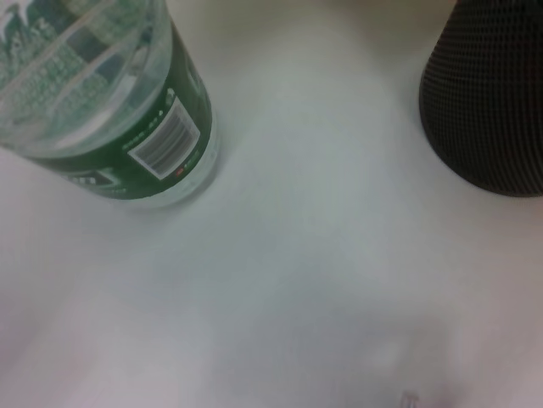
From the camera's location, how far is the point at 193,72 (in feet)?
0.528

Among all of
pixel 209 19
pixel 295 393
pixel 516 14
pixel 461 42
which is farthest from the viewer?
pixel 209 19

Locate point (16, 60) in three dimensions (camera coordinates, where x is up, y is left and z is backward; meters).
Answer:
(0.029, 0.053, -0.105)

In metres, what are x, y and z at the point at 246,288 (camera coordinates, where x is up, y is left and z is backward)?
(-0.033, 0.012, -0.202)

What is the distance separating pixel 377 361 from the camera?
0.194m

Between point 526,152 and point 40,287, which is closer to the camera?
point 526,152

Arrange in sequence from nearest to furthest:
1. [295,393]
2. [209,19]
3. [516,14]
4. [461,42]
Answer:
[516,14] → [461,42] → [295,393] → [209,19]

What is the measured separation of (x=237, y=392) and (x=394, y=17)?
0.548 feet

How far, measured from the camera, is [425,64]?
0.217 metres

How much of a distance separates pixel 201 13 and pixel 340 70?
0.067m

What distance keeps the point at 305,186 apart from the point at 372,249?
0.037 metres

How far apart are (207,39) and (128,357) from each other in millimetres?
136

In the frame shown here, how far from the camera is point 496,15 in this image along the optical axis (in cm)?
13.2

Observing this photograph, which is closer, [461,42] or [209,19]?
[461,42]

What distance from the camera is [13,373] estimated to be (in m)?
0.200

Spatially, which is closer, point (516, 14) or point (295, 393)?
point (516, 14)

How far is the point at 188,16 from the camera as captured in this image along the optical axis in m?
0.229

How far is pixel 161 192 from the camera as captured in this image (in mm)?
184

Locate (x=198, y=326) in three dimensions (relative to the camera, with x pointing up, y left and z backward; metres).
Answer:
(-0.047, 0.031, -0.200)

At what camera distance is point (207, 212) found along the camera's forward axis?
0.209 meters

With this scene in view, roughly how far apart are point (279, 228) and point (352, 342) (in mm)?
52

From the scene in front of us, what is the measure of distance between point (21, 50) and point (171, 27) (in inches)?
1.72

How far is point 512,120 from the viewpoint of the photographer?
15.4cm
